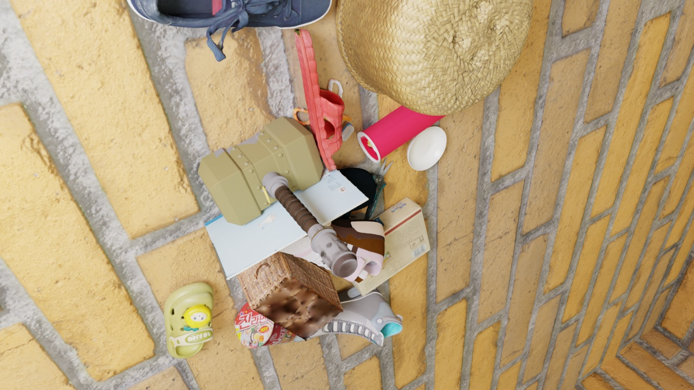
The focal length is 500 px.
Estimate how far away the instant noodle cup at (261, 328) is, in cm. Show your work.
Edge pixels: (242, 306), (293, 340)
True size across the view ≈ 13.0 cm
Apparent size = √((293 − 242)² + (340 − 306)²) = 61 px
Depth = focal length × true size / apparent size = 500 × 13.0 / 61 = 106.6 cm
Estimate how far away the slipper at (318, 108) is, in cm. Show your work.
Edge pixels: (307, 30), (331, 170)
True size across the view ≈ 23.6 cm
Apparent size = √((331 − 307)² + (170 − 30)²) = 142 px
Depth = focal length × true size / apparent size = 500 × 23.6 / 142 = 83.1 cm
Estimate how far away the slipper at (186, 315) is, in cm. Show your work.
Edge pixels: (188, 284), (188, 357)
True size across the view ≈ 14.0 cm
Apparent size = 357 − 284 = 73 px
Depth = focal length × true size / apparent size = 500 × 14.0 / 73 = 95.9 cm
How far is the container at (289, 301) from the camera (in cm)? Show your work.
Edge pixels: (249, 268), (334, 318)
True size across the view ≈ 19.8 cm
Apparent size = √((334 − 249)² + (318 − 268)²) = 99 px
Depth = focal length × true size / apparent size = 500 × 19.8 / 99 = 100.0 cm
